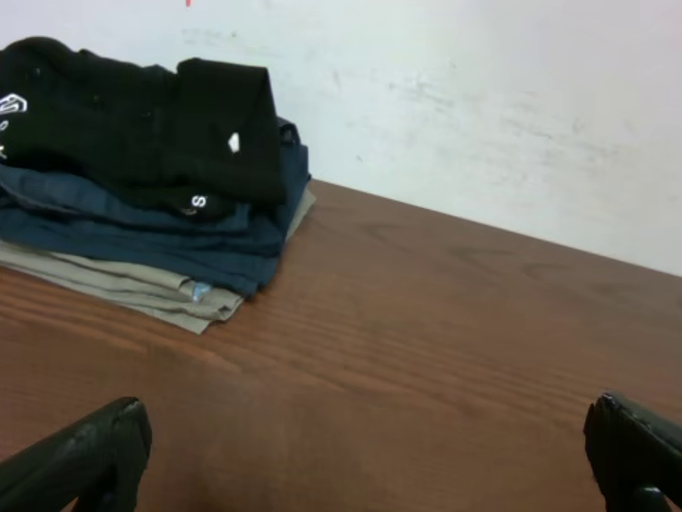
The real-world distance between the spot at (178, 481) and the spot at (560, 167) is approximately 55.0 cm.
Looking at the spot at (270, 303) and the spot at (178, 481), what sits nearer the lens is the spot at (178, 481).
The Euclidean distance from the spot at (527, 160) to the spot at (331, 475) measures 46.9 cm.
The distance from the camera to the spot at (527, 160) comes out to 57.8 cm.
The spot at (458, 44) and the spot at (674, 206) are 37.5 cm apart.
The estimated depth of the spot at (674, 206) from the camera is 59.9 cm.
Depth comparison of the spot at (560, 167) and the spot at (331, 475): the farther is the spot at (560, 167).
The camera is separated from the spot at (458, 44) by 51.5 cm.
